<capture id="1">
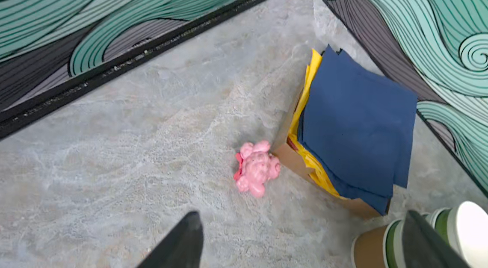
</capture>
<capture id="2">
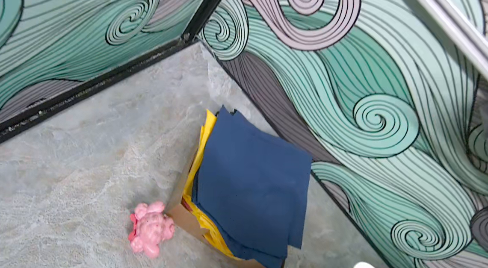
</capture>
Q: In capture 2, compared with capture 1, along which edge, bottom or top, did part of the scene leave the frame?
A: Bottom
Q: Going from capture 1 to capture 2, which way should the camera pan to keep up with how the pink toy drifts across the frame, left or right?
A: Left
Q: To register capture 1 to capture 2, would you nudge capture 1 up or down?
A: Down
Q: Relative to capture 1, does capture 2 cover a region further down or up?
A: Up
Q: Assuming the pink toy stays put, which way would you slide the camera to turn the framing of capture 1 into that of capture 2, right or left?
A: Right
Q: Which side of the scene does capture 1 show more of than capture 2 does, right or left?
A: Left
